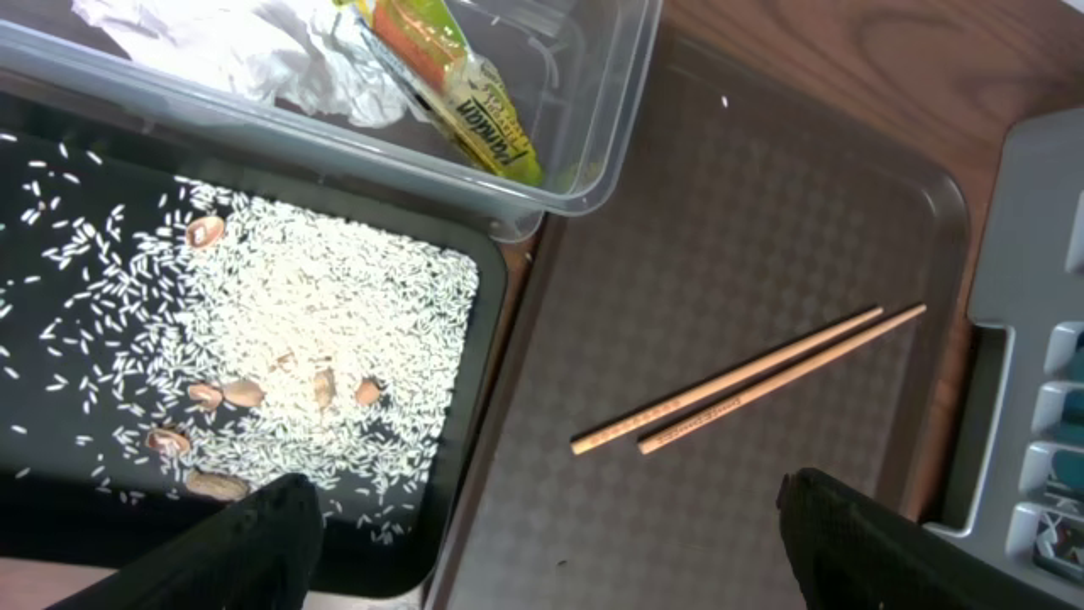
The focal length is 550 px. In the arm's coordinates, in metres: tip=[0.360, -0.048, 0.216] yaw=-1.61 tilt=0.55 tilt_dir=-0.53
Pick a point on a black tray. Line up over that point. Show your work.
Black tray: pixel (65, 524)
Where the gripper would land: (432, 375)
Error right in the picture ≈ -0.170 m
Error up in the picture ≈ -0.068 m
Picture right, in the arm's axes = (cos(yaw), sin(yaw)) = (cos(-1.61), sin(-1.61)) = (-0.039, -0.999)
Picture up, in the arm's axes = (-sin(yaw), cos(yaw)) = (0.999, -0.039)
Move = error right × picture right + error up × picture up = -0.170 × (-0.039, -0.999) + (-0.068) × (0.999, -0.039) = (-0.061, 0.172) m
Goal = tip + move = (0.360, -0.048) + (-0.061, 0.172) = (0.299, 0.124) m
Distance to move = √((-0.061)² + 0.172²) = 0.182 m
Lined up before moving (within 0.02 m)? 0.182 ≥ 0.02, so no
